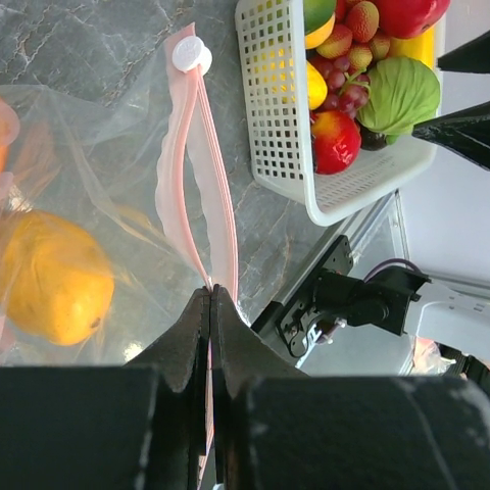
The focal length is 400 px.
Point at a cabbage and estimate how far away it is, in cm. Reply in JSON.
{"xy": [405, 89], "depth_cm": 46.4}
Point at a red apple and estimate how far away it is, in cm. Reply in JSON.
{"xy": [405, 19], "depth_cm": 44.9}
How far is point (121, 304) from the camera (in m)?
0.36
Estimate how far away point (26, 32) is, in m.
0.28
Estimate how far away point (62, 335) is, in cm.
24.3
